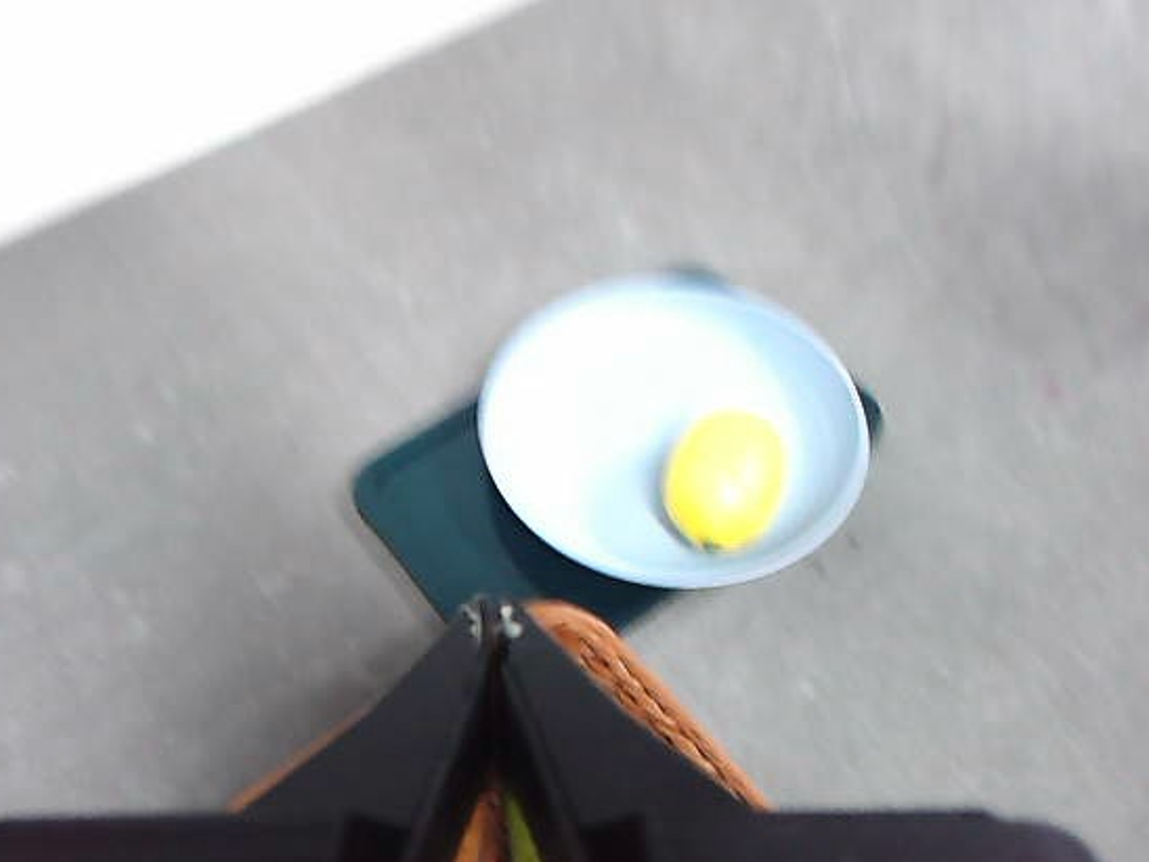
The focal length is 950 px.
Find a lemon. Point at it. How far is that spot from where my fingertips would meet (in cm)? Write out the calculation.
Where the fingertips would meet: at (493, 630), depth ≈ 13.3 cm
Lemon: at (726, 466), depth ≈ 45.2 cm
Ahead = object depth - fingertip depth = 45.2 - 13.3 = 31.9 cm
Right of the fingertips ≈ 11.1 cm
Down from the fingertips ≈ -1.3 cm
Distance = √(ahead² + right² + down²) = √(31.9² + 11.1² + (-1.3)²) = 33.8 cm
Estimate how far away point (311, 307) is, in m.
0.626
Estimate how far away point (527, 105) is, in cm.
74.2
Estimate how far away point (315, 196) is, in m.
0.694
